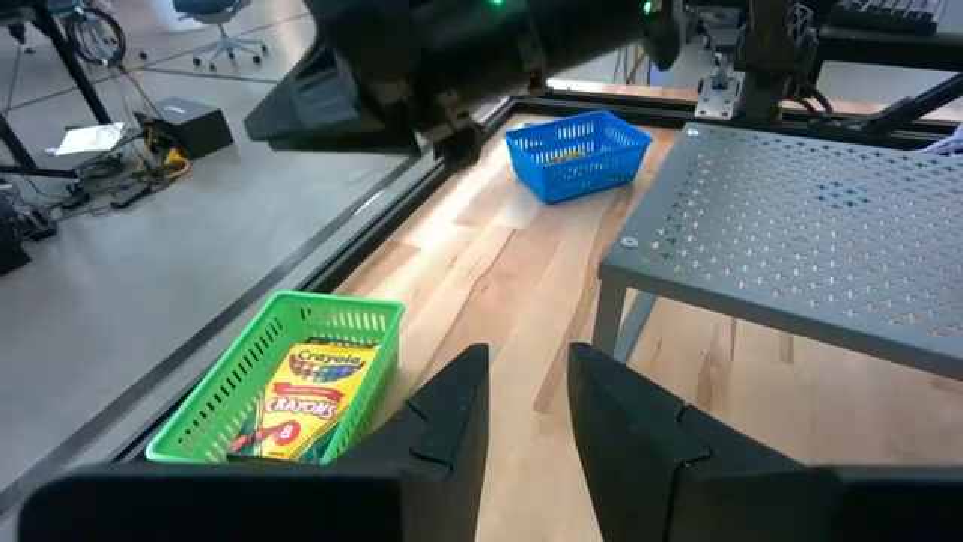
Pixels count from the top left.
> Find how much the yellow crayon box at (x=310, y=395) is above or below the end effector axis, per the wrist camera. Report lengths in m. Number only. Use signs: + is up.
-0.140
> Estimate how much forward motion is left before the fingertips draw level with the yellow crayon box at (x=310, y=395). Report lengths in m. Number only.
0.195
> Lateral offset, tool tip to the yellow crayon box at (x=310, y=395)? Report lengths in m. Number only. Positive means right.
-0.133
